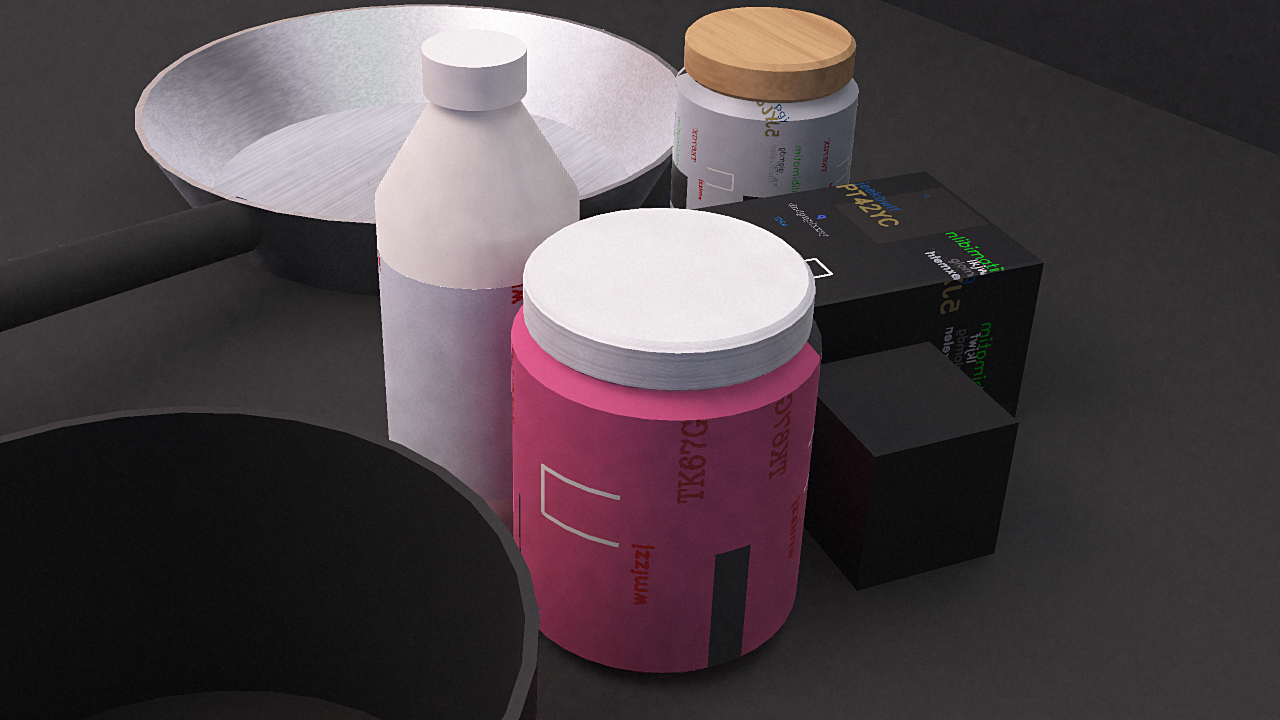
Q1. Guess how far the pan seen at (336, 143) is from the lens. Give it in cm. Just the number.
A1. 75.6

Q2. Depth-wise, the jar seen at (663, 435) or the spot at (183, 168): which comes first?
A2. jar seen at (663, 435)

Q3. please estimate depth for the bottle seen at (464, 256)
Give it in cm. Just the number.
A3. 46.0

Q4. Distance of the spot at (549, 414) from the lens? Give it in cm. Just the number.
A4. 42.4

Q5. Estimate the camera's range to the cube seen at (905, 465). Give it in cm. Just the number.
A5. 47.8

